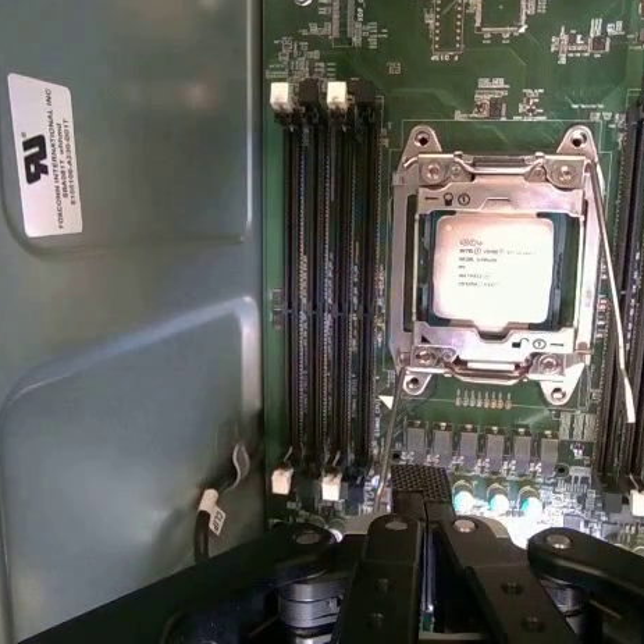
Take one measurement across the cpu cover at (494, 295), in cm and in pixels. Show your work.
Actual size ~ 8.3 cm
Endpoints: (491, 382), (499, 155)
Size in pixels = sqrt((499 - 491)**2 + (382 - 155)**2) = 227 px
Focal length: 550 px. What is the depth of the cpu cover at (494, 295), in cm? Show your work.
Depth = focal length * actual size / size in pixels = 550 * 8.3 / 227 = 20.1 cm
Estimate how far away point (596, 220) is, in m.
0.198
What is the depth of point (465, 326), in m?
0.205
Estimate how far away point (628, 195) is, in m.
0.193
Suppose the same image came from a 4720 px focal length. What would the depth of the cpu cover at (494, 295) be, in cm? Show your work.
Depth = focal length * actual size / size in pixels = 4720 * 8.3 / 227 = 172.6 cm
